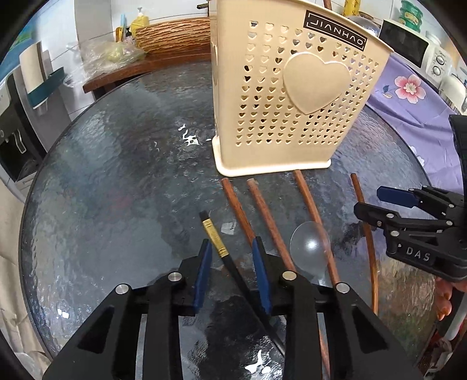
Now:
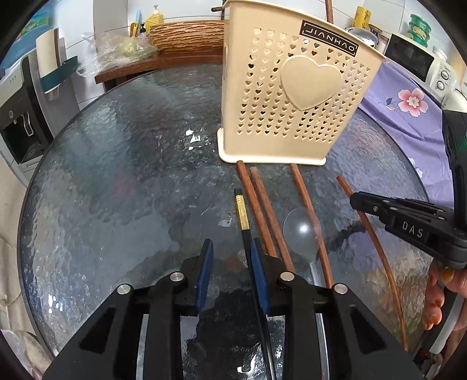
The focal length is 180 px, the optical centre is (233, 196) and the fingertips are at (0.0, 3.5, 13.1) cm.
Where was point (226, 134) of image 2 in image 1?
[223, 146]
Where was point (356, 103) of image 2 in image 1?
[364, 101]
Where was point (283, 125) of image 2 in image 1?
[286, 131]
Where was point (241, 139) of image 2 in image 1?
[240, 151]
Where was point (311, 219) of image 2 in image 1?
[319, 233]
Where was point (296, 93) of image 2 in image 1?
[301, 96]
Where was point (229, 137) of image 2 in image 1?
[227, 150]
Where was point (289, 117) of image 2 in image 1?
[293, 123]
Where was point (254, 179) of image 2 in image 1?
[256, 193]
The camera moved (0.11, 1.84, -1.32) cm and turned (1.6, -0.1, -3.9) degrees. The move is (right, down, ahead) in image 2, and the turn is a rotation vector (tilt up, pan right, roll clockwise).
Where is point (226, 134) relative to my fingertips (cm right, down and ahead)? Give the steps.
Match in image 1: (223, 146)
Lens distortion: too large to triangulate
Estimated depth ≈ 16.0 cm
Right of the camera ≈ -0.6 cm
Down from the camera ≈ -5.8 cm
Offset = (right, down, depth) - fingertips = (-0.6, -5.8, 16.0) - (0.0, 3.5, 13.1) = (-0.6, -9.3, 2.9) cm
Between the fingers? no
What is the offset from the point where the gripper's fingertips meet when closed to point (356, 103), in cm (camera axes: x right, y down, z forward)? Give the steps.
Match in image 1: (364, 101)
Lens distortion: too large to triangulate
Estimated depth ≈ 12.6 cm
Right of the camera ≈ 12.0 cm
Down from the camera ≈ -9.0 cm
Offset = (right, down, depth) - fingertips = (12.0, -9.0, 12.6) - (0.0, 3.5, 13.1) = (12.0, -12.5, -0.5) cm
Between the fingers? no
